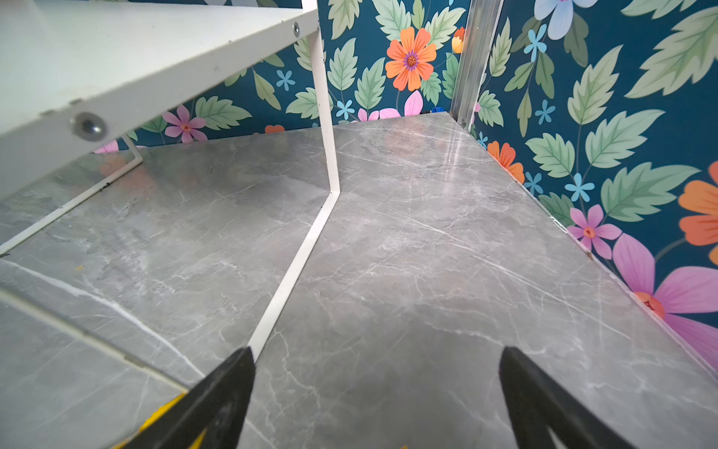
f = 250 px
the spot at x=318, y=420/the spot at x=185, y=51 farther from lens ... the spot at x=318, y=420
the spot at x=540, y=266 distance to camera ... 22.7 cm
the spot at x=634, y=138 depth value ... 24.4 cm
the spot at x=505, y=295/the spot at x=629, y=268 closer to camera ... the spot at x=505, y=295
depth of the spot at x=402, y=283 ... 21.6 cm
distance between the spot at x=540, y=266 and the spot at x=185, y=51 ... 27.9 cm
